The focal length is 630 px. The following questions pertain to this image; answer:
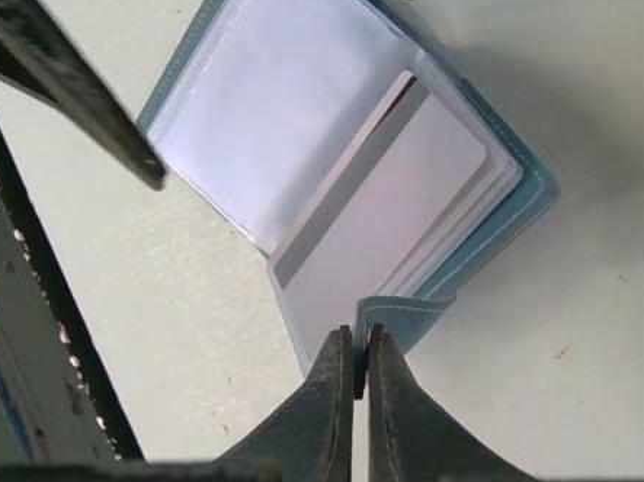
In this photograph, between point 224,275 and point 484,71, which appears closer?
point 484,71

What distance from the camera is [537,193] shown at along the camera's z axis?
0.160 metres

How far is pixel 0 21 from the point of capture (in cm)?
11.1

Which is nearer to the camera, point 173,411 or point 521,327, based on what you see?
point 521,327

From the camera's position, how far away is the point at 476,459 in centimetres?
7.5

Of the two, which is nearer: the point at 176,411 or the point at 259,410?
the point at 259,410

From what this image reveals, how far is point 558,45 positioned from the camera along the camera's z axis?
0.195 m

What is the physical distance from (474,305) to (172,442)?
6.53 inches

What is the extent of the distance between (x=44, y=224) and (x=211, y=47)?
12.6 centimetres

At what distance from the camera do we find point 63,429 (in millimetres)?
329

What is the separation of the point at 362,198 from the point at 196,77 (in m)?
0.096

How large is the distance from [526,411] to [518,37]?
0.428 feet

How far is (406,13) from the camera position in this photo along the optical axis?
0.215 m

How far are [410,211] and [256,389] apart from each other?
130 millimetres

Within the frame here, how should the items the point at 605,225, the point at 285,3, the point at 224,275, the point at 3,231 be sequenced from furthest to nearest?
the point at 3,231 > the point at 224,275 > the point at 285,3 > the point at 605,225

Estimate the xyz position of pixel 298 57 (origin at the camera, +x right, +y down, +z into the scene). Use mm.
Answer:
(-8, -67, 233)

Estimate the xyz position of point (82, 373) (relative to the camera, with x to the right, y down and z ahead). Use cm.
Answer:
(-11.8, 6.6, 31.6)

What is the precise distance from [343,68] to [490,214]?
91 mm

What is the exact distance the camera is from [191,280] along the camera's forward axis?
27.7 centimetres

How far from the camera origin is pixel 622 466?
210 millimetres

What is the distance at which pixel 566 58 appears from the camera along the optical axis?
7.68 inches

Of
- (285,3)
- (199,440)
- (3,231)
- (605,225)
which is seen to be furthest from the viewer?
(3,231)

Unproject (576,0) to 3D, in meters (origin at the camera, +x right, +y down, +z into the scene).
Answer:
(0.078, -0.074, 0.191)
